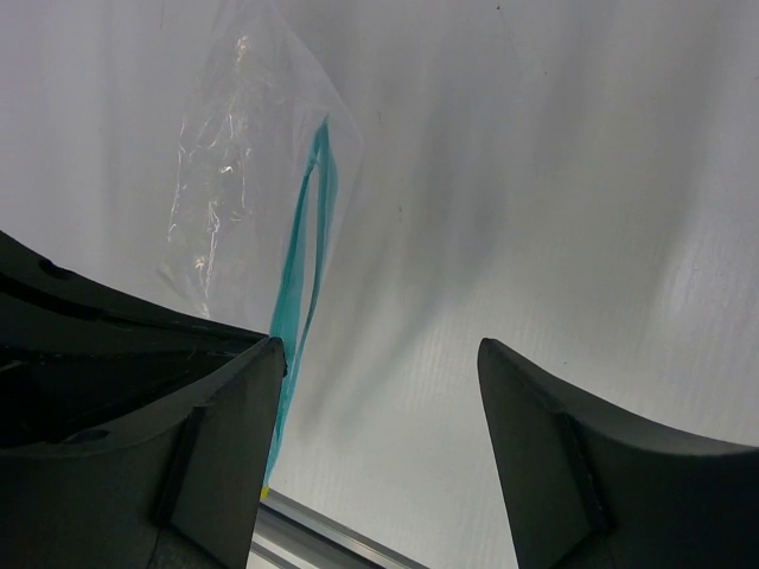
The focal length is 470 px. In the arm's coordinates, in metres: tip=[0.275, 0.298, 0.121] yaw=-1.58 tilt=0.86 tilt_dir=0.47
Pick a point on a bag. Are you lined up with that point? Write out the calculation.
Bag: at (231, 202)
Where the gripper would land, going straight down: (479, 301)
Error right in the image ≈ -0.166 m
Error up in the image ≈ 0.056 m
Image right, in the arm's axes = (cos(yaw), sin(yaw)) = (cos(-1.58), sin(-1.58)) = (-0.009, -1.000)
Image up, in the arm's axes = (-sin(yaw), cos(yaw)) = (1.000, -0.009)
Move = error right × image right + error up × image up = -0.166 × (-0.009, -1.000) + 0.056 × (1.000, -0.009) = (0.057, 0.165) m
Target = tip + move = (0.275, 0.298) + (0.057, 0.165) = (0.332, 0.463) m
Distance to move = √(0.057² + 0.165²) = 0.175 m
Lined up (within 0.02 m)? 0.175 ≥ 0.02, so no
